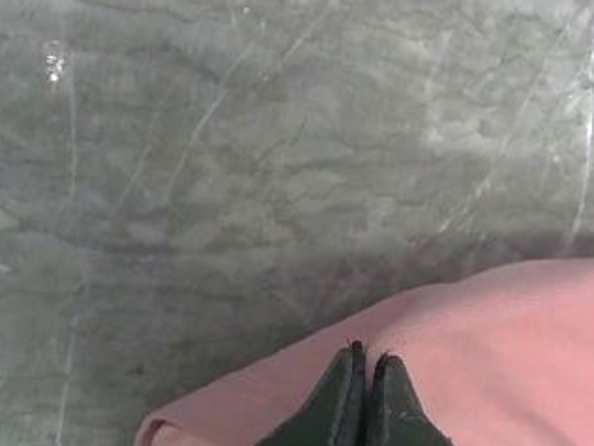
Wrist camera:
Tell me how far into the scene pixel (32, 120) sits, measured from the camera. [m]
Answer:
Approx. 0.193 m.
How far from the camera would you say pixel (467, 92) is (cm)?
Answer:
Approx. 23.5 cm.
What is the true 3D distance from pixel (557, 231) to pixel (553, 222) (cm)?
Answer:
Approx. 0.4 cm.
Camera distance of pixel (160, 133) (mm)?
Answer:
Approx. 204 mm.
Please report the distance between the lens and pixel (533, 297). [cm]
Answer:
Approx. 24.7 cm.
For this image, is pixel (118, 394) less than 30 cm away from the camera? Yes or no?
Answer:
Yes.
